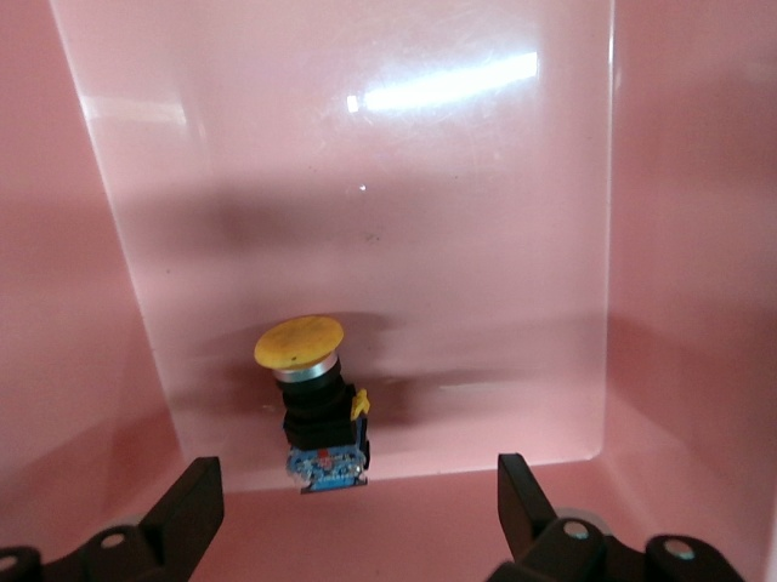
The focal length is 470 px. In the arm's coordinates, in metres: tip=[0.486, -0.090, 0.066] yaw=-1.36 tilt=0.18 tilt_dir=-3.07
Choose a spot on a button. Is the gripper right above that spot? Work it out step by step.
Button: pixel (313, 401)
Where the gripper would land: (372, 366)
Gap right in the image ~ -0.026 m
Gap up in the image ~ -0.006 m
Image right, in the arm's axes = (cos(yaw), sin(yaw)) = (cos(-1.36), sin(-1.36)) = (0.209, -0.978)
Image up, in the arm's axes = (-sin(yaw), cos(yaw)) = (0.978, 0.209)
Move = gap right * image right + gap up * image up = -0.026 * (0.209, -0.978) + (-0.006) * (0.978, 0.209) = (-0.011, 0.024) m
Target = tip + move = (0.486, -0.090) + (-0.011, 0.024) = (0.475, -0.066) m
Distance to move = sqrt((-0.011)**2 + 0.024**2) = 0.026 m
Lined up (within 0.02 m)? 0.026 >= 0.02, so no
